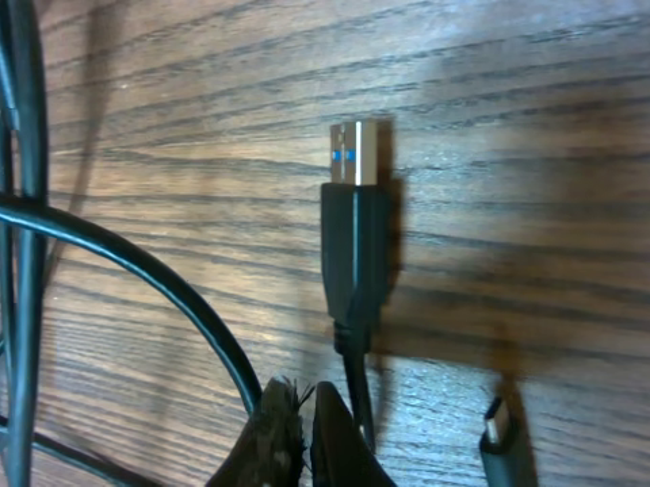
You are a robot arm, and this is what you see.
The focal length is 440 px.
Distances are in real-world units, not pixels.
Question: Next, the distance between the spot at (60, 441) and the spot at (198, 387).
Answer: 82 millimetres

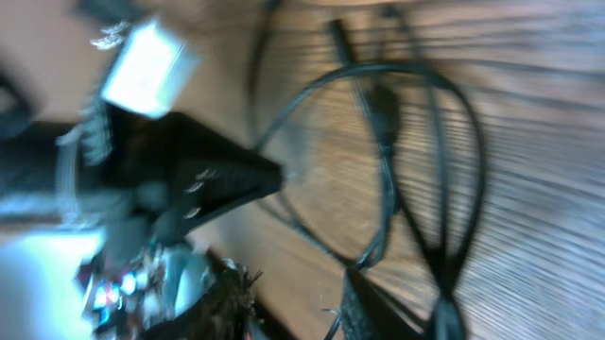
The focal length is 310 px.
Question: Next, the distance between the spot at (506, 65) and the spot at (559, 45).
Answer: 15 millimetres

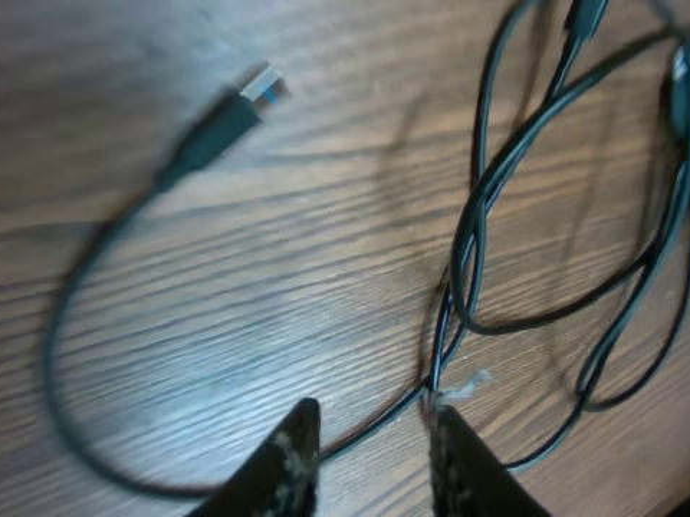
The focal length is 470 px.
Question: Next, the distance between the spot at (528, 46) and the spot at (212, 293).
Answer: 158 millimetres

